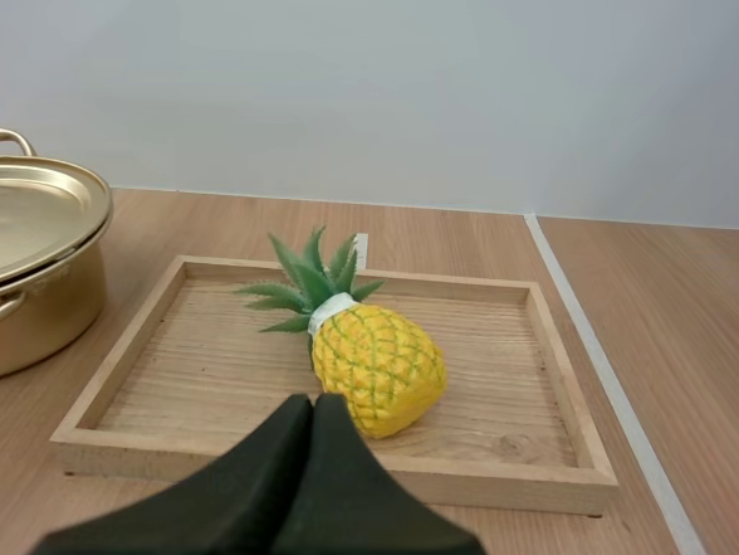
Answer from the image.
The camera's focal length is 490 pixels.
how far is it the spot at pixel [47, 301] to the spot at pixel [690, 451]
In millimetres, please. Spell it out.
Three hundred sixty-four millimetres
Guess how far the spot at pixel [47, 301] is from the lens. In millimetres, please. Spell it out.
Two hundred sixty-seven millimetres
Say the depth of the spot at pixel [420, 471]. In millimetres, please. Spell it out.
Two hundred nineteen millimetres
Tell me if the spot at pixel [690, 451] is beyond 600 millimetres from the camera. Write 1 for yes and 0 for no.
0
